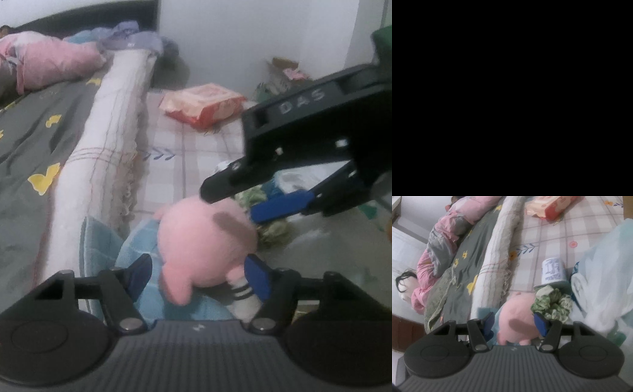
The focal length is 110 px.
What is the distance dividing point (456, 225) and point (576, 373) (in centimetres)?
100.8

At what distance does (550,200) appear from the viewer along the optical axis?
25.3cm

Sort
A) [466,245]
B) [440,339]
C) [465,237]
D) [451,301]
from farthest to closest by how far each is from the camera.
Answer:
[465,237] → [466,245] → [451,301] → [440,339]

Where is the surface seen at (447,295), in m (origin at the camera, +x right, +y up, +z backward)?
(-0.349, -0.034, -0.509)

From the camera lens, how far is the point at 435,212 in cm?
178.9

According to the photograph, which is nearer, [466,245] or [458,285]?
[458,285]

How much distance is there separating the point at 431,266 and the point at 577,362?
103.0 centimetres

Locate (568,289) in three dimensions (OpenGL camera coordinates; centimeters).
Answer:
(8.9, -0.1, -17.2)

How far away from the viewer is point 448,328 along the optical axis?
0.240ft

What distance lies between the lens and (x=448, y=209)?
172.8 cm

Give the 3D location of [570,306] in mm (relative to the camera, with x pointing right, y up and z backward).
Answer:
(82, -27, -150)

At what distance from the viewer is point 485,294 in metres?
0.274

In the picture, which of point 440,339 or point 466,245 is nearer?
point 440,339

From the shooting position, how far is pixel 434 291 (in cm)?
58.3

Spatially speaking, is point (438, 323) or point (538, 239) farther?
point (438, 323)

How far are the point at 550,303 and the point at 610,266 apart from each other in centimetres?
10.4

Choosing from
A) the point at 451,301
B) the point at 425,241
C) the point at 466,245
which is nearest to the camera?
the point at 451,301

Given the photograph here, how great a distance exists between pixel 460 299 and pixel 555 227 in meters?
0.402

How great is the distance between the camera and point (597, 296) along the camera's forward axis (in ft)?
0.314

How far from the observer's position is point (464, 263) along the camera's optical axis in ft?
1.707

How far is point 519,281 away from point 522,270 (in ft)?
0.104

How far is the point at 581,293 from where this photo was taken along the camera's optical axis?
0.129 metres

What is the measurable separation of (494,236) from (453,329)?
335 mm
